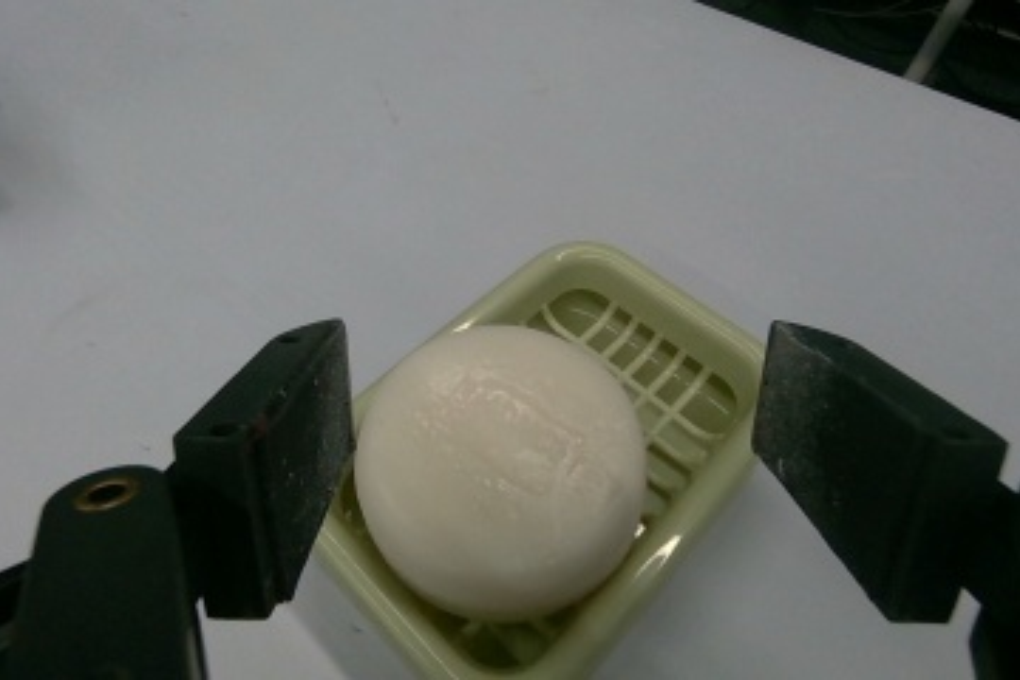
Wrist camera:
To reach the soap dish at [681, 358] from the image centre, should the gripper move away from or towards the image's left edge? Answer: away from
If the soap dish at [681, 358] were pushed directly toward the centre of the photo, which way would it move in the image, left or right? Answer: left
